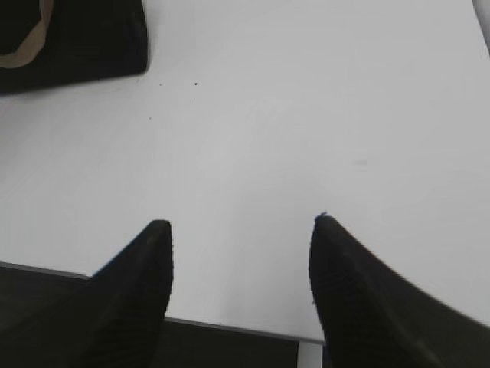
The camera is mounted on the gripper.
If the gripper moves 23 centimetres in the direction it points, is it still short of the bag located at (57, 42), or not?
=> yes
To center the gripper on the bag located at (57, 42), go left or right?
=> left
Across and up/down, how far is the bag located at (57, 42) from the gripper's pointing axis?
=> 18.4 centimetres to the left / 3.1 centimetres up
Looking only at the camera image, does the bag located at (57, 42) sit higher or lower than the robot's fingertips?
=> higher
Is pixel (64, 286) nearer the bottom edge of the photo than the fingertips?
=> yes
